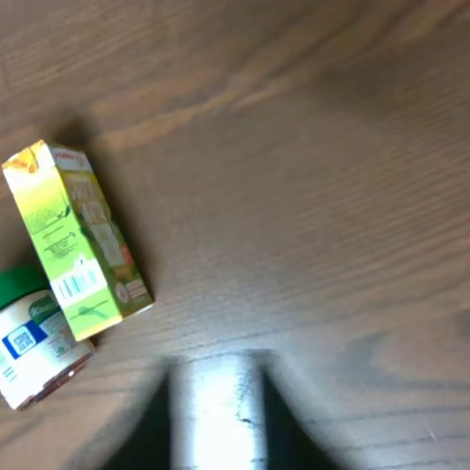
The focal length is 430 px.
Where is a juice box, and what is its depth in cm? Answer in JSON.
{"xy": [98, 286], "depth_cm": 27.1}
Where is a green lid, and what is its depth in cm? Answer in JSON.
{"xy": [20, 281], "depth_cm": 29.3}
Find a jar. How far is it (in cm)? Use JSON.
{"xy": [8, 317], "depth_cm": 27.8}
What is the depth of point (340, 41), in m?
0.289
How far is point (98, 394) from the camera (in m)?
0.333
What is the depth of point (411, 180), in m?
0.280
